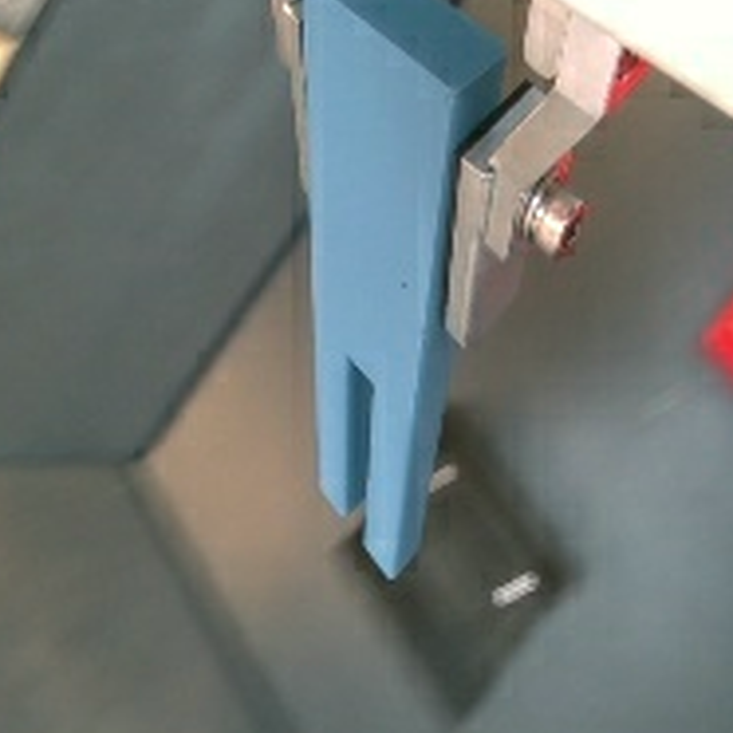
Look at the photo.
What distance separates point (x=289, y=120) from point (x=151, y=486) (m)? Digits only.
0.261

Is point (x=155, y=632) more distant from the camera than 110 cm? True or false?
False.

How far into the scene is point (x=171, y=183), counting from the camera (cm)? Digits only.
46.4

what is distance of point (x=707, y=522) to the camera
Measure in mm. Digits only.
382

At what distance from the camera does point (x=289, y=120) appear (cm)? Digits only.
46.4

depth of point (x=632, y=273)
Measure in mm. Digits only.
407

